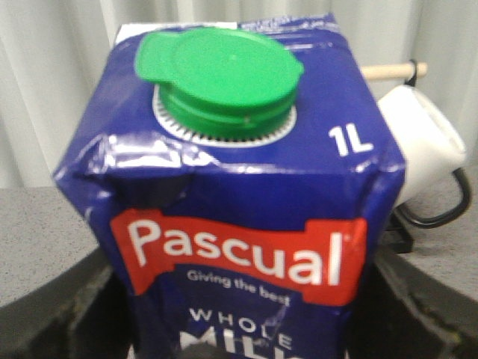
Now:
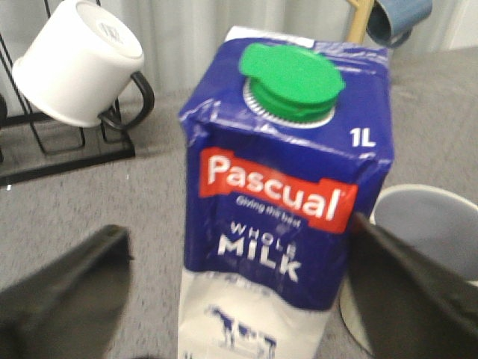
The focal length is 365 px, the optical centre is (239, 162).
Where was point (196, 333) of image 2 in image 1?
out of view
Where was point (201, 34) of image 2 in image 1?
[464, 114]
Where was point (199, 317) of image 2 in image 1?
out of view
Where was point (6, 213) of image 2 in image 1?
hidden
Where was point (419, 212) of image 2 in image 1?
out of view
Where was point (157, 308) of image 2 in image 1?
out of view
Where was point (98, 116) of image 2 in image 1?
hidden
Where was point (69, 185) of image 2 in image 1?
hidden
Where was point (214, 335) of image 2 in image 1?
out of view
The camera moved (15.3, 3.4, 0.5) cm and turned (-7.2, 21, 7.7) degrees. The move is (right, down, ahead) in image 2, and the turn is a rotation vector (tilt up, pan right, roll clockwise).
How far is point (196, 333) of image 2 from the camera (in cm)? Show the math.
Match in image 1: out of view, so can't triangulate
Estimated depth ≈ 18.8 cm
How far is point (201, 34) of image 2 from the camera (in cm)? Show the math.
Match in image 1: (464, 114)
Lens distortion: small
Without the rotation = (464, 114) rotated by (7.2, -21, -7.7) degrees = (301, 57)
Shift in x = 301 - 201 = 100 px
Pixels from centre = 301 - 239 = 62 px
Depth = (focal length · move right - pixels from centre · move ahead) / shift = (365 · 15.3 - 62 · 0.5) / 100 = (5584.5 - 31) / 100 = 5553.5 / 100 = 55.5 cm
